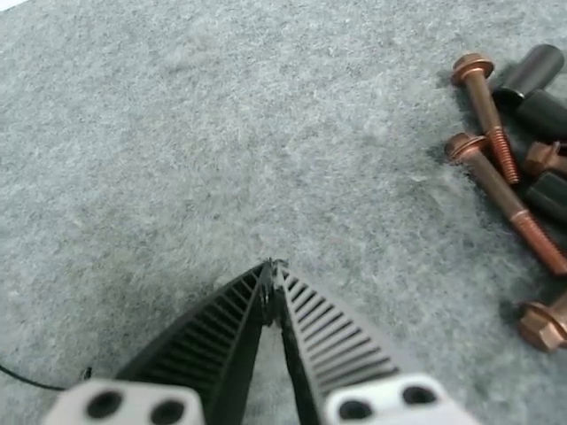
[request] The point at (485, 19) or the point at (48, 370), which one's closer?
[reply] the point at (48, 370)
[request] I want the one farther from the camera, the point at (151, 382) or the point at (558, 43).
[reply] the point at (558, 43)
[request] Estimate depth: the point at (140, 229). Use centimetres.
[reply] 22.8 centimeters
[request] Which is nearer to us in this shot, the point at (465, 270) or the point at (303, 97)?
[reply] the point at (465, 270)
[request] Determine the distance from the point at (151, 382) to the point at (558, 43). Use centimetres.
[reply] 25.1 centimeters
[request] How far does the point at (465, 270) sit from the point at (140, 229), in centimetres?
[reply] 17.0 centimeters
